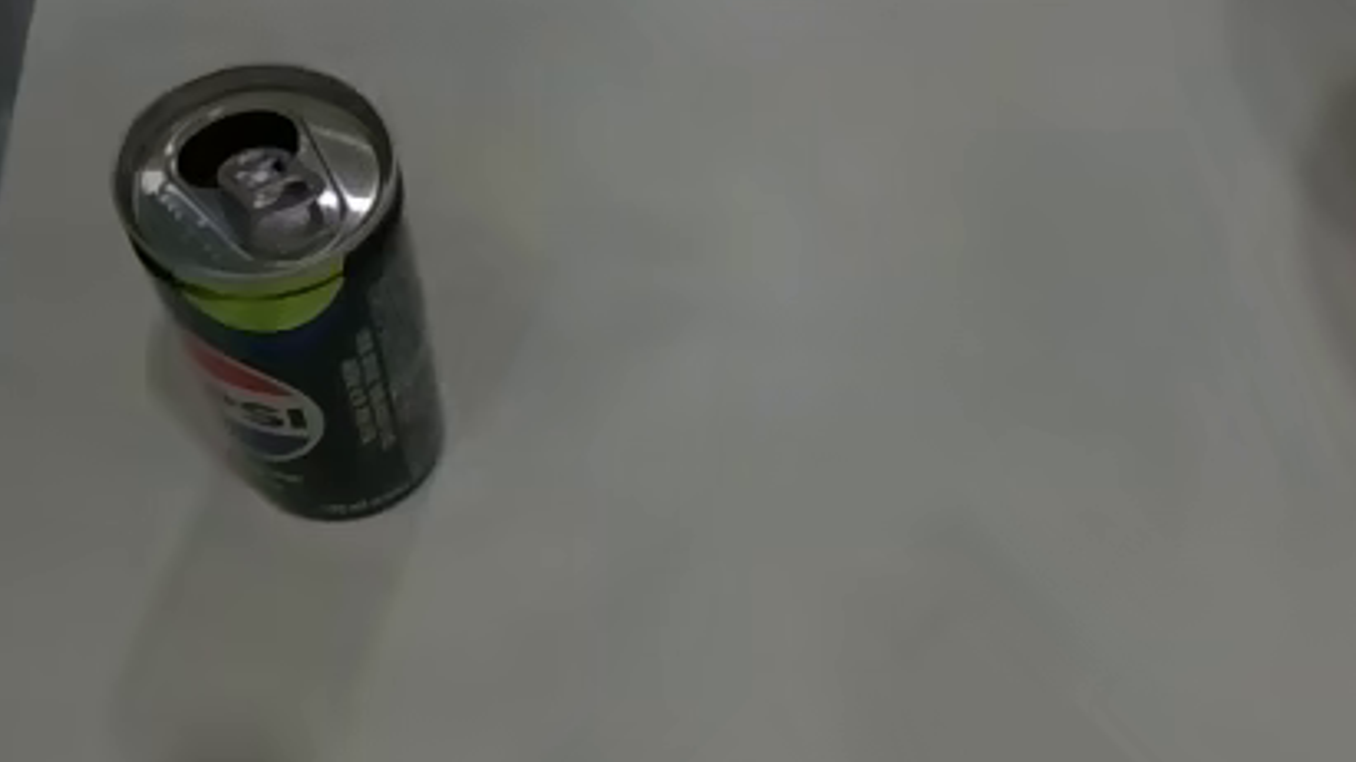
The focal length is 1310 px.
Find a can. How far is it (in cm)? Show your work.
Location: (278, 235)
Endpoints: (185, 344), (407, 236)
Apparent size = sqrt((407 - 185)^2 + (344 - 236)^2) = 247 px
True size: about 4.8 cm
Depth = focal length * true size / apparent size = 1310 * 4.8 / 247 = 25.5 cm
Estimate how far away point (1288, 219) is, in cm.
38.9
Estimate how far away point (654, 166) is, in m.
0.374
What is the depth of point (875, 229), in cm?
37.1
